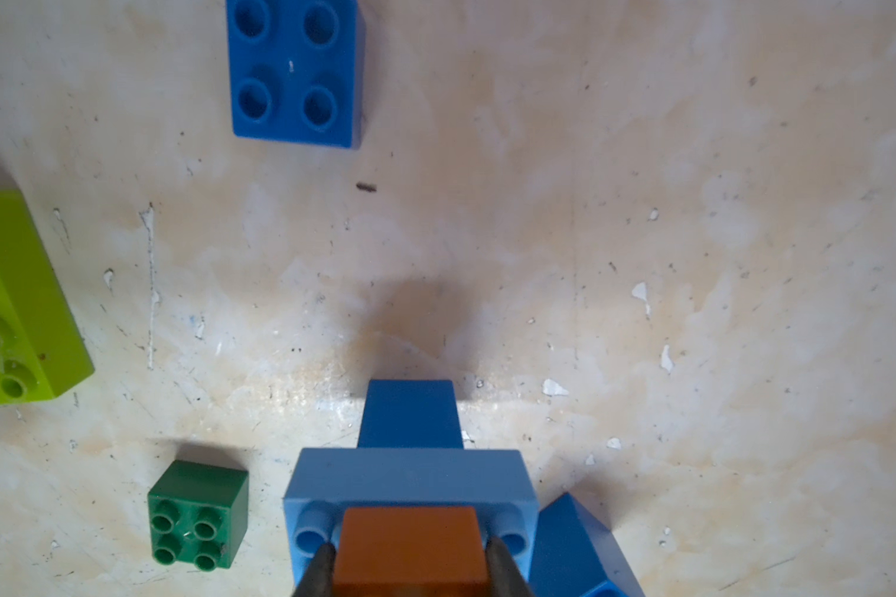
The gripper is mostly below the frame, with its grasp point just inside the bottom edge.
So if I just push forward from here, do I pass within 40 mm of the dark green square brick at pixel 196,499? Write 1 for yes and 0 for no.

0

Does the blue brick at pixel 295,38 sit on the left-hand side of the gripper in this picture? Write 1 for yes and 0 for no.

1

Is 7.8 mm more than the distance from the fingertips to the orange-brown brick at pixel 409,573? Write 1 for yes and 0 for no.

0

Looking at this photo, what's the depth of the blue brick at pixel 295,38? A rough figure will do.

Approximately 97 mm

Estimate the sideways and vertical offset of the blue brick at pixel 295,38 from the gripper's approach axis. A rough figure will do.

Left: 28 mm; up: 105 mm

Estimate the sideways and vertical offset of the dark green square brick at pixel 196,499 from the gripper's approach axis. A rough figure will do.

Left: 81 mm; down: 32 mm

